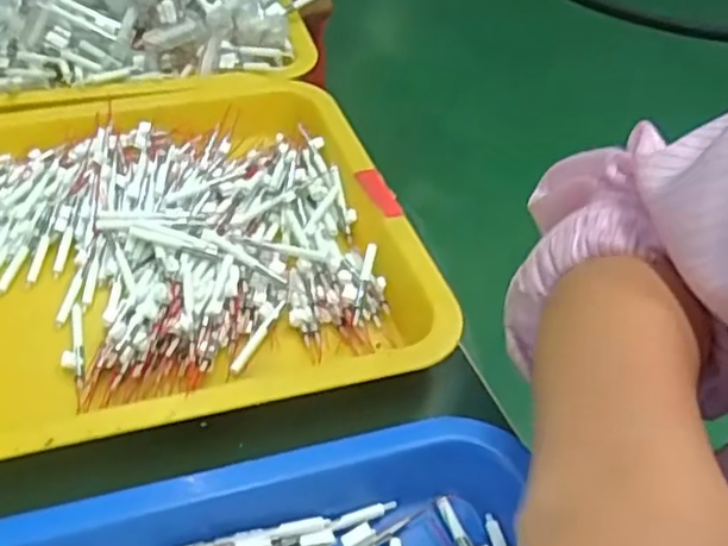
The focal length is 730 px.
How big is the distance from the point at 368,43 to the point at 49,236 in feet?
4.573

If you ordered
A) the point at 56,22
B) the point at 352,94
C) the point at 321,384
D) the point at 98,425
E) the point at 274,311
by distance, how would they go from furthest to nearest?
the point at 352,94
the point at 56,22
the point at 274,311
the point at 321,384
the point at 98,425

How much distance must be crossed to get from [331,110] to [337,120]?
0.47 inches

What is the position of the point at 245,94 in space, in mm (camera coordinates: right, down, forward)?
(-82, -121, 506)

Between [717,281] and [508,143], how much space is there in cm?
150.8

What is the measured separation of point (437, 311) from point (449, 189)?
135.9 cm

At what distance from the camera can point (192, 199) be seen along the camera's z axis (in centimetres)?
42.2

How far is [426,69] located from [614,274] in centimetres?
148.5

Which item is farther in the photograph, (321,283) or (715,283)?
(321,283)

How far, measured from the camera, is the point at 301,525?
0.301 meters

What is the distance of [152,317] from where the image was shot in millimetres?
362

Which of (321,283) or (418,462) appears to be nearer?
(418,462)

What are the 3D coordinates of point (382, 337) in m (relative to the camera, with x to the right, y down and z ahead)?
(0.009, 0.035, 0.394)

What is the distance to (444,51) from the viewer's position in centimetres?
170.1

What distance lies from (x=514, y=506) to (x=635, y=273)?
10.6cm

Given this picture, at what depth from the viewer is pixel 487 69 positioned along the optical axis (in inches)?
66.66

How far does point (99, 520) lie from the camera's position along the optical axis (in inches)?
10.84

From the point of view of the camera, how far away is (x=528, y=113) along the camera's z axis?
170.0cm

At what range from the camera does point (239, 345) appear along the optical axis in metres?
0.378

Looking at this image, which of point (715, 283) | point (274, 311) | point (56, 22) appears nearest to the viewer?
point (715, 283)

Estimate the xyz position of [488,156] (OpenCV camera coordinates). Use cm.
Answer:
(26.7, -25.4, 171.1)

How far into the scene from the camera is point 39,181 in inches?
16.93

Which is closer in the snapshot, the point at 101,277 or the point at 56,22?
the point at 101,277
